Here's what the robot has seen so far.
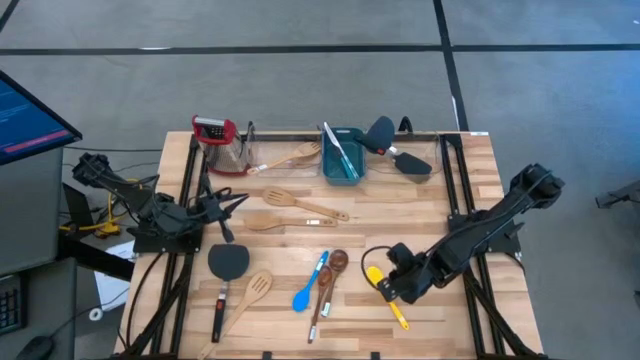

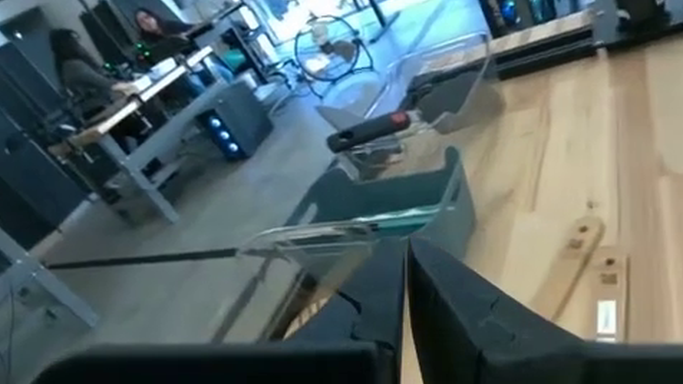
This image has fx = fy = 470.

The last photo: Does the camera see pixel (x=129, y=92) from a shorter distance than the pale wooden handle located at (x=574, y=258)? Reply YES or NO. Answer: NO.
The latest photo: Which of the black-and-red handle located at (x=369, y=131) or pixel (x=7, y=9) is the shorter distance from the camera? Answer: The black-and-red handle located at (x=369, y=131).
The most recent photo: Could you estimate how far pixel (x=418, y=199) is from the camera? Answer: 55.0 cm.
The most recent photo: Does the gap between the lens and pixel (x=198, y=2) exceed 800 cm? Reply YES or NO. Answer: NO.
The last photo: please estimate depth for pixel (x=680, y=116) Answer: 45.9 cm.
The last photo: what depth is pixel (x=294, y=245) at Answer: 48.9 cm.
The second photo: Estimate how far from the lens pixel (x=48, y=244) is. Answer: 476.5 cm.
